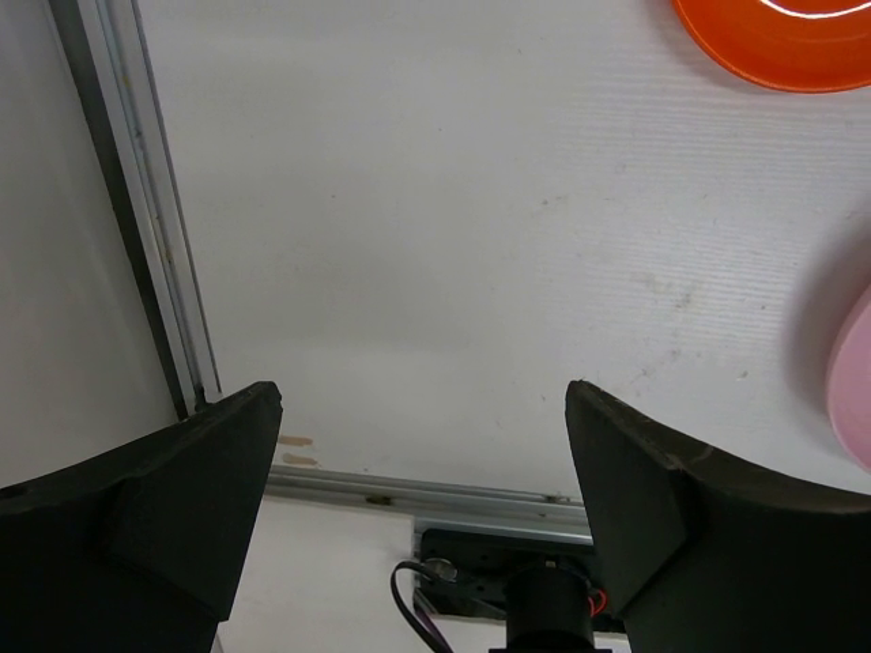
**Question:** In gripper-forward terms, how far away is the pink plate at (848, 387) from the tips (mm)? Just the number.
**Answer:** 82

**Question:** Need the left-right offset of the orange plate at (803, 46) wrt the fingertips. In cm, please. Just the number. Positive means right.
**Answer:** 15.7

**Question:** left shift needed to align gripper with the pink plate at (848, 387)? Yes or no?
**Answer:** no

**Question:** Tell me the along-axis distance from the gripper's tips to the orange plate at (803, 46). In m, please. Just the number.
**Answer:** 0.147

